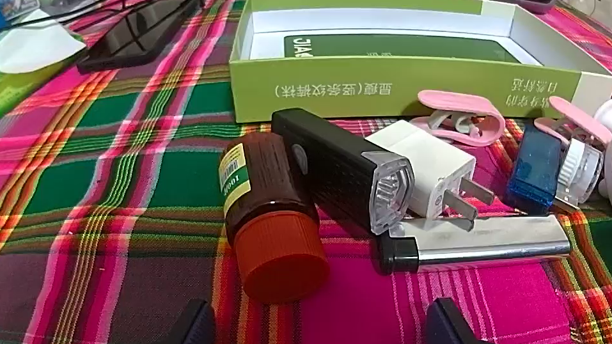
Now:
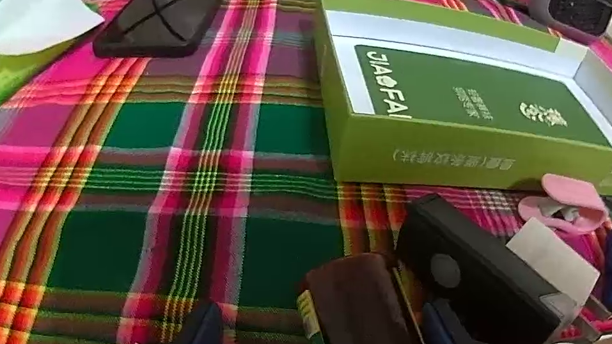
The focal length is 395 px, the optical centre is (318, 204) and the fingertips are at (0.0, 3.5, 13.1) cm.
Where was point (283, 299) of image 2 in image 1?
[183, 200]
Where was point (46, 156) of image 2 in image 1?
[35, 139]
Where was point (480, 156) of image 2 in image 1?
[356, 84]
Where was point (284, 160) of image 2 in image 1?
[205, 117]
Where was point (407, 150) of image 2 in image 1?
[286, 86]
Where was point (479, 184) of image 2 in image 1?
[371, 113]
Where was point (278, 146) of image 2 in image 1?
[203, 109]
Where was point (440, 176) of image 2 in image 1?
[326, 108]
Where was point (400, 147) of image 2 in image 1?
[280, 84]
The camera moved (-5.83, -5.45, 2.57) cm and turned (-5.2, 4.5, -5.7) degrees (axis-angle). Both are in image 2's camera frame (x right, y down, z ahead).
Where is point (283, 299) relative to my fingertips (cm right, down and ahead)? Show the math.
Match in image 1: (183, 200)
Lens distortion: small
With the camera's turn undone = (183, 200) rotated by (5.2, -4.5, 5.7) degrees = (149, 148)
Parallax in y = 148 − 299 = -151 px
Pixels from centre = 148 − 204 = -56 px
Depth = (focal length × move down − pixels from centre × move ahead) ÷ parallax = (395 × (-5.45) − (-56) × 2.57) ÷ (-151) = (-2152.75 − (-143.92)) ÷ (-151) = -2008.83 ÷ (-151) = 13.3 cm
Right of the camera = (x − centre x) × depth ÷ focal length = (283 − 318) × 13.3 ÷ 395 = -1.2 cm
Down from the camera = (y − centre y) × depth ÷ focal length = (299 − 204) × 13.3 ÷ 395 = 3.2 cm
Offset = (right, down, depth) − fingertips = (-1.2, 3.2, 13.3) − (0.0, 3.5, 13.1) = (-1.2, -0.3, 0.2) cm
Would the fingertips close on that exact spot? yes
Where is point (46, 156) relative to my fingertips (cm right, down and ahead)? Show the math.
Match in image 1: (35, 139)
Lens distortion: too large to triangulate
Depth ≈ 15.8 cm
Right of the camera ≈ -13.3 cm
Down from the camera ≈ -2.3 cm
Offset = (right, down, depth) − fingertips = (-13.3, -2.3, 15.8) − (0.0, 3.5, 13.1) = (-13.3, -5.8, 2.7) cm
Would the fingertips close on that exact spot? no
